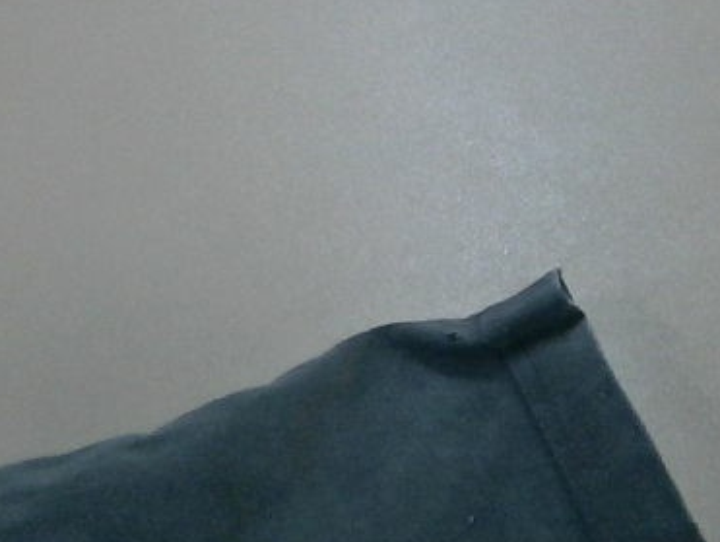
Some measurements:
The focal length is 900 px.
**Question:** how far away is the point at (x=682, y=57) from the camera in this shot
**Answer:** 28.4 centimetres

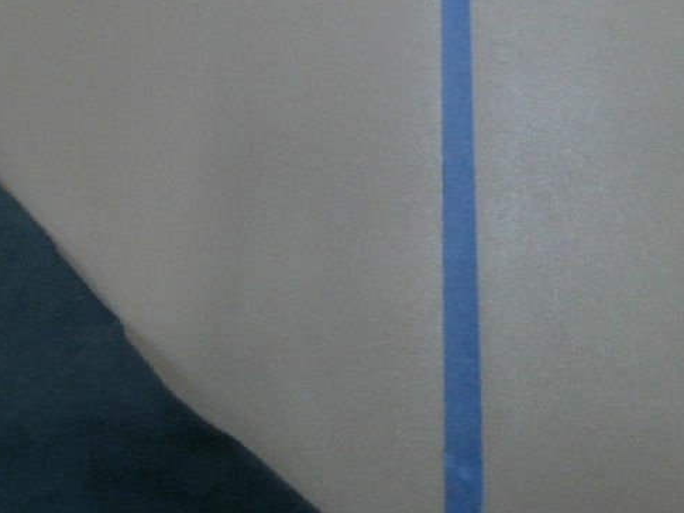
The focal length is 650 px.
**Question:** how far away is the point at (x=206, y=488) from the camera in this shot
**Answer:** 17.7 centimetres

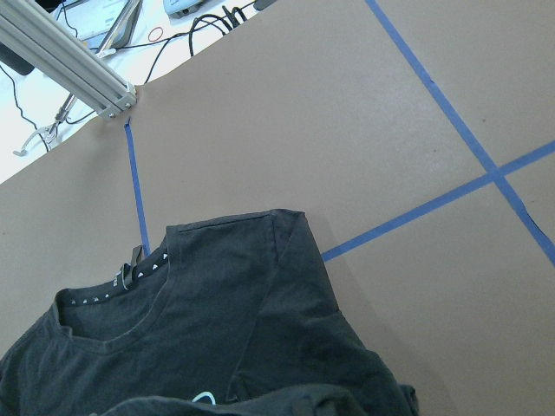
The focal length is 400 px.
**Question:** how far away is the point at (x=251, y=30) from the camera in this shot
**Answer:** 59.9 centimetres

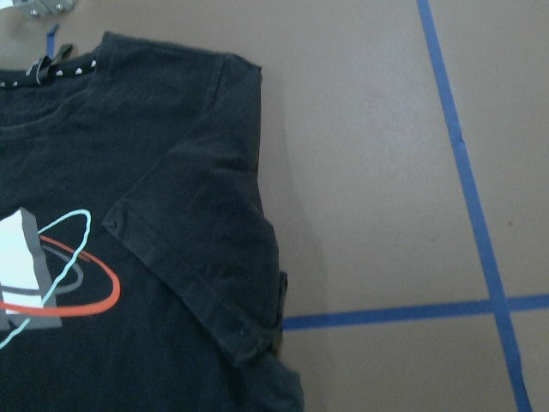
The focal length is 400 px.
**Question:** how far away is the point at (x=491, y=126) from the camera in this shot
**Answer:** 31.5 centimetres

